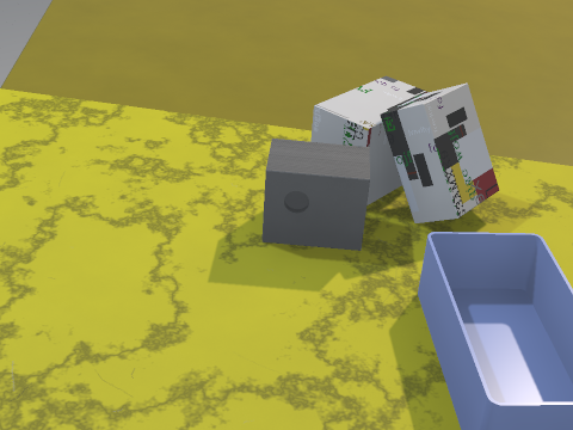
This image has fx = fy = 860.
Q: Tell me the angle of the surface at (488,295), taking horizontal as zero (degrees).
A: 0
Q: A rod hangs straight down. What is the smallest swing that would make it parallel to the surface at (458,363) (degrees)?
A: 0
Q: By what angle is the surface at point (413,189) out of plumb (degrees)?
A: 0
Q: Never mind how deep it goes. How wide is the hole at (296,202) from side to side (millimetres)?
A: 15
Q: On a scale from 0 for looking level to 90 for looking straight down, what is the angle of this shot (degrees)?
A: 31
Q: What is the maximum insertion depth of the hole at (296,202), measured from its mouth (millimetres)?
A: 4
